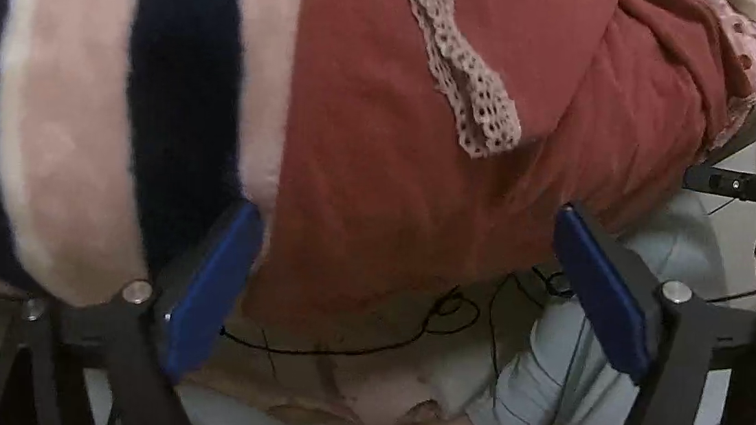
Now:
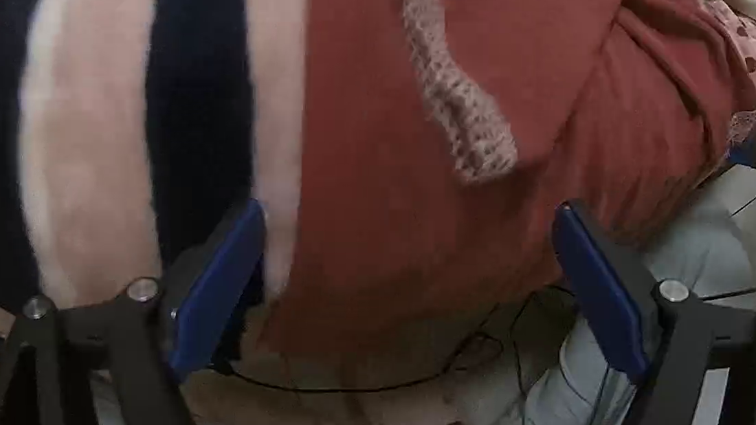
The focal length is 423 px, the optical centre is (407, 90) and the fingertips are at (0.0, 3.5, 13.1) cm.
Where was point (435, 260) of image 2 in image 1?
[429, 235]
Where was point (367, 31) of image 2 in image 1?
out of view
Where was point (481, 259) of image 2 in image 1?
[475, 236]
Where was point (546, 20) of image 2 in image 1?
out of view
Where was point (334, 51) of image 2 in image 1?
[333, 14]
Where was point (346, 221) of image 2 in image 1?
[339, 194]
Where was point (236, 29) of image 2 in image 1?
out of view
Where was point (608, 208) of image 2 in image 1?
[602, 194]
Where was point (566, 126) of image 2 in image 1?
[569, 107]
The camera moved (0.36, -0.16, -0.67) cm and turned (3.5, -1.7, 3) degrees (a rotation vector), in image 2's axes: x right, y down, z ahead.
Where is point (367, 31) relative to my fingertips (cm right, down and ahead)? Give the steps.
Match in image 1: out of view, so can't triangulate
Estimated depth ≈ 13.8 cm
Right of the camera = (x - centre x) * depth / focal length = (367 - 407) * 13.8 / 423 = -1.3 cm
Down from the camera = (y - centre y) * depth / focal length = (31 - 90) * 13.8 / 423 = -1.9 cm
Offset = (right, down, depth) - fingertips = (-1.3, -1.9, 13.8) - (0.0, 3.5, 13.1) = (-1.3, -5.4, 0.7) cm
Would the fingertips close on that exact spot? no
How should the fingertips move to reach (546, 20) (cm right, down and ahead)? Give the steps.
Match in image 1: out of view, so can't triangulate
Estimated depth ≈ 17.9 cm
Right of the camera ≈ 6.1 cm
Down from the camera ≈ -3.1 cm
Offset = (right, down, depth) - fingertips = (6.1, -3.1, 17.9) - (0.0, 3.5, 13.1) = (6.1, -6.6, 4.8) cm
Would the fingertips close on that exact spot? no
